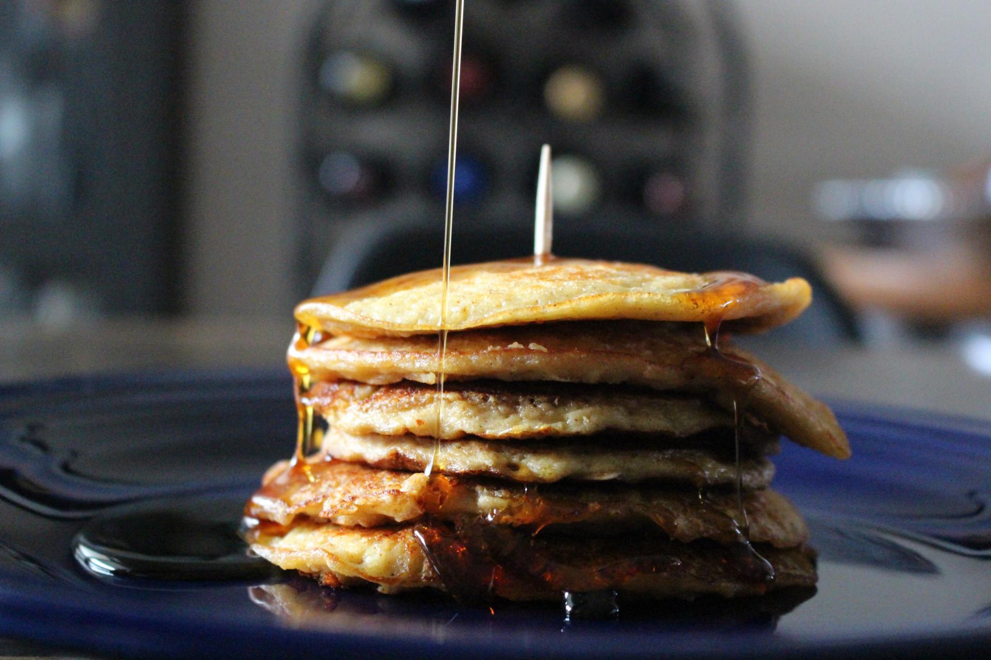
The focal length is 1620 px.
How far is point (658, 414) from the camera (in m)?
0.282
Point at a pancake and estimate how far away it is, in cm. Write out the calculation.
Pixel: (522, 562)
Edge pixels: (253, 546), (812, 574)
Size in the image = sqrt((812 - 253)^2 + (574 - 546)^2) = 560 px
Actual size ≈ 9.5 cm
Depth = focal length * actual size / size in the image = 1620 * 9.5 / 560 = 27.5 cm
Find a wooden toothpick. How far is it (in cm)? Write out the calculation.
Pixel: (544, 207)
Edge pixels: (542, 258), (546, 145)
Size in the image = sqrt((546 - 542)^2 + (258 - 145)^2) = 113 px
Actual size ≈ 2.3 cm
Depth = focal length * actual size / size in the image = 1620 * 2.3 / 113 = 33.0 cm
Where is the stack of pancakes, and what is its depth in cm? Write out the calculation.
Pixel: (543, 436)
Edge pixels: (266, 476), (835, 427)
Size in the image = sqrt((835 - 266)^2 + (476 - 427)^2) = 571 px
Actual size ≈ 10.0 cm
Depth = focal length * actual size / size in the image = 1620 * 10.0 / 571 = 28.4 cm
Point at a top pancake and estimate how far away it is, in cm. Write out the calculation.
Pixel: (557, 297)
Edge pixels: (299, 305), (811, 293)
Size in the image = sqrt((811 - 299)^2 + (305 - 293)^2) = 512 px
Actual size ≈ 9.0 cm
Depth = focal length * actual size / size in the image = 1620 * 9.0 / 512 = 28.5 cm
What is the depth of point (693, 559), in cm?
27.8
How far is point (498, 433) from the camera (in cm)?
27.8
